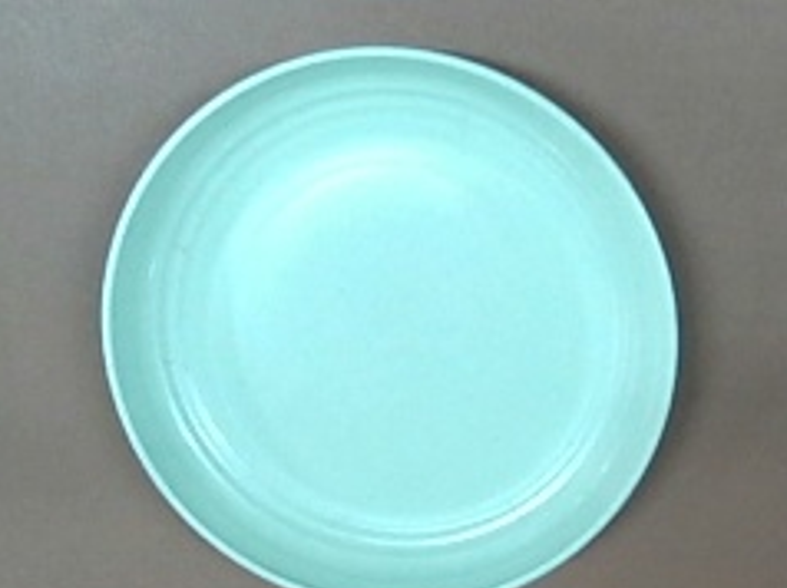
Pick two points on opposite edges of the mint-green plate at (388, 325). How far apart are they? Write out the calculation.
Real size ≈ 19.8 cm
Edge pixels: (104, 328), (676, 328)
Size in the image = 676 - 104 = 572 px
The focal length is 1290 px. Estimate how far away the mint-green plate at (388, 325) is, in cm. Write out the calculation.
Depth = focal length * real size / size in the image = 1290 * 19.8 / 572 = 44.7 cm
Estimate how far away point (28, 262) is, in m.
0.461
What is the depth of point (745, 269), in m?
0.456
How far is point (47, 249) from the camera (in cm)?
45.9
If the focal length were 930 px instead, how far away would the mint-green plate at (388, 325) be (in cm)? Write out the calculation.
Depth = focal length * real size / size in the image = 930 * 19.8 / 572 = 32.2 cm
